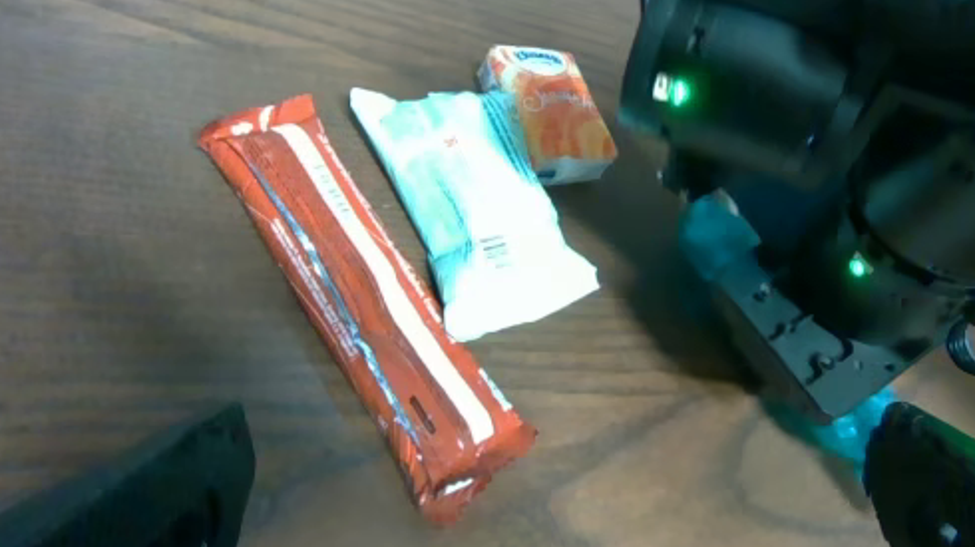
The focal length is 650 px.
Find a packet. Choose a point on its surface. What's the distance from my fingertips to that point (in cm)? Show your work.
Where the fingertips would meet: at (548, 440), depth ≈ 9.5 cm
Packet: at (446, 142), depth ≈ 27.1 cm
Forward = object depth − fingertip depth = 27.1 − 9.5 = 17.6 cm
Right of the fingertips ≈ -4.4 cm
Down from the fingertips ≈ -6.3 cm
Distance = √(forward² + right² + down²) = √(17.6² + (-4.4)² + (-6.3)²) = 19.2 cm
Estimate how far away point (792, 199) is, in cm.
23.8
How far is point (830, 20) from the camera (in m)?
0.15
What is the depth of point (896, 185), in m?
0.17
